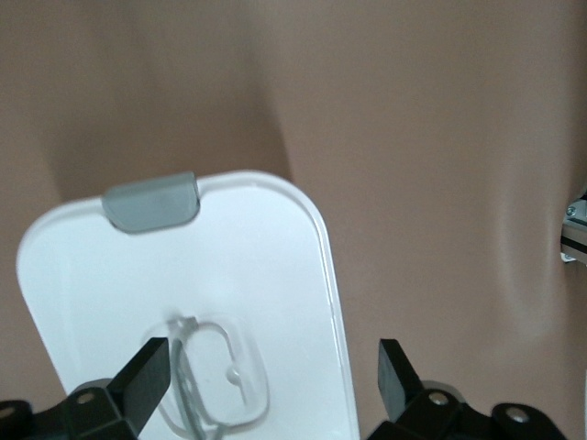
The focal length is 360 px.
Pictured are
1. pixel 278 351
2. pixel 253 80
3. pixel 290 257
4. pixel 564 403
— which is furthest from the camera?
pixel 564 403

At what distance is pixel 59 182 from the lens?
38.9cm

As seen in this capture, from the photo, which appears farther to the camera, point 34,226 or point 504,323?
point 504,323

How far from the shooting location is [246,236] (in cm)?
26.0

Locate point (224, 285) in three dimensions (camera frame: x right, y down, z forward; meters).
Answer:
(-0.055, 0.047, 0.271)

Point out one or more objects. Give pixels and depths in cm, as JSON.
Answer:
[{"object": "lid", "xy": [184, 276], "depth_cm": 26.6}]

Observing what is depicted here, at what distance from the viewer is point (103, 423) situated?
0.089m

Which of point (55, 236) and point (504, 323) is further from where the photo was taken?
point (504, 323)

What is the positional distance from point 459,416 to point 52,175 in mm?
438

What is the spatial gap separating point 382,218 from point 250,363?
0.230m

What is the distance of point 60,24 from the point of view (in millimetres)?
346

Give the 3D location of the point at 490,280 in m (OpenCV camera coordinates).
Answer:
(0.253, 0.074, 0.461)

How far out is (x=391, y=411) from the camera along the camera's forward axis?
13.0cm

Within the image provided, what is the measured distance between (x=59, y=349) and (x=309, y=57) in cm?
35.4

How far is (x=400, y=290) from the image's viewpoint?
1.502 feet

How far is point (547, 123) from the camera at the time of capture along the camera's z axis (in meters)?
0.409

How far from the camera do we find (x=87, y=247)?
253 mm

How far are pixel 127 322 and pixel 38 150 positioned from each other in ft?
0.773
